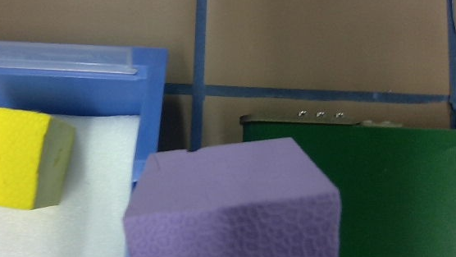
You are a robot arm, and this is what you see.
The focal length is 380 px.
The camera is 0.332 m above the table.
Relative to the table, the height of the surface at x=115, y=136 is 0.033 m.
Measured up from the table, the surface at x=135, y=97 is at 0.048 m.
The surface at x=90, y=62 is 0.064 m above the table.
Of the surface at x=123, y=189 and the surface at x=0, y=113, the surface at x=0, y=113 is higher.
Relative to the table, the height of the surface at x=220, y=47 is 0.000 m.
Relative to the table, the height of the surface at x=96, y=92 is 0.051 m.
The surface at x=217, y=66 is 0.000 m above the table.
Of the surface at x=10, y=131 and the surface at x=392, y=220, the surface at x=392, y=220 is lower.
